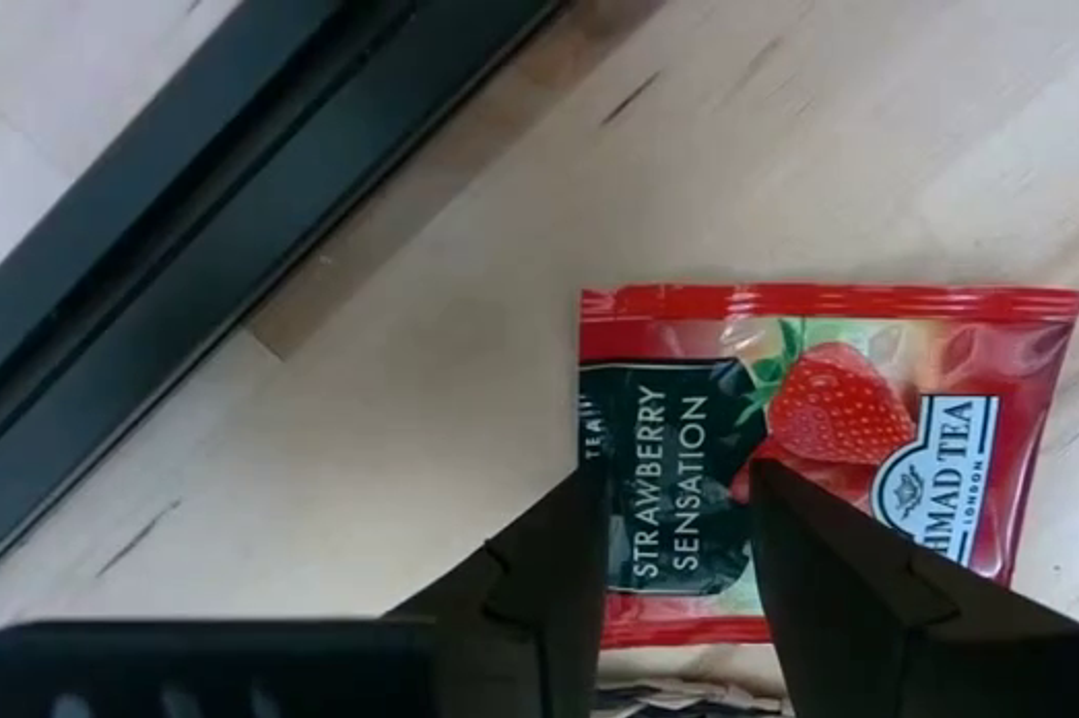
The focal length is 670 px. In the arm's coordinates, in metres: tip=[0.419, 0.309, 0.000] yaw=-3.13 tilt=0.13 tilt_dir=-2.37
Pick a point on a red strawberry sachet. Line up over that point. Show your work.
Red strawberry sachet: at (824, 446)
Spot straight below the gripper: (682, 494)
Offset right in the picture ≈ 0.020 m
Offset up in the picture ≈ 0.011 m
Picture right, in the arm's axes = (cos(yaw), sin(yaw)) = (cos(-3.13), sin(-3.13)) = (-1.000, -0.012)
Picture up, in the arm's axes = (-sin(yaw), cos(yaw)) = (0.012, -1.000)
Move = offset right * picture right + offset up * picture up = 0.020 * (-1.000, -0.012) + 0.011 * (0.012, -1.000) = (-0.020, -0.011) m
New position = tip + move = (0.419, 0.309) + (-0.020, -0.011) = (0.399, 0.298) m
Distance to move = sqrt((-0.020)^2 + (-0.011)^2) = 0.023 m
Lined up already (within 0.02 m)? 0.023 >= 0.02, so no
